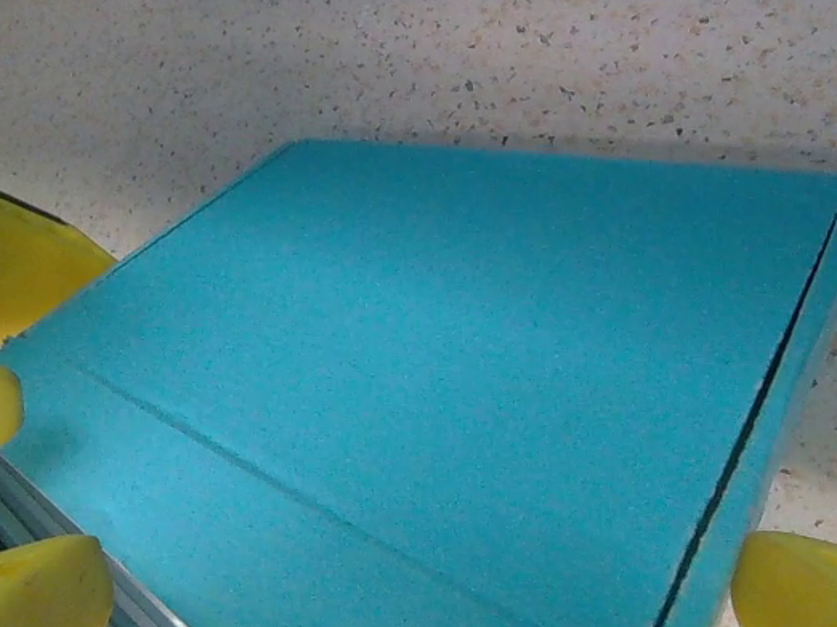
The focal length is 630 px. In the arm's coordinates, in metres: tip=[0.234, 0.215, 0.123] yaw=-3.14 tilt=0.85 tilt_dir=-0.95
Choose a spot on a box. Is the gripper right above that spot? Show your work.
Box: pixel (427, 419)
Going straight down, the gripper lands at: (447, 559)
Offset right in the picture ≈ -0.014 m
Offset up in the picture ≈ 0.024 m
Picture right, in the arm's axes = (cos(yaw), sin(yaw)) = (cos(-3.14), sin(-3.14)) = (-1.000, -0.002)
Picture up, in the arm's axes = (-sin(yaw), cos(yaw)) = (0.002, -1.000)
Move = offset right * picture right + offset up * picture up = -0.014 * (-1.000, -0.002) + 0.024 * (0.002, -1.000) = (0.014, -0.024) m
Target = tip + move = (0.234, 0.215) + (0.014, -0.024) = (0.248, 0.191) m
Length of the move = sqrt(0.014^2 + (-0.024)^2) = 0.028 m
Lined up (within 0.02 m)? 0.028 >= 0.02, so no
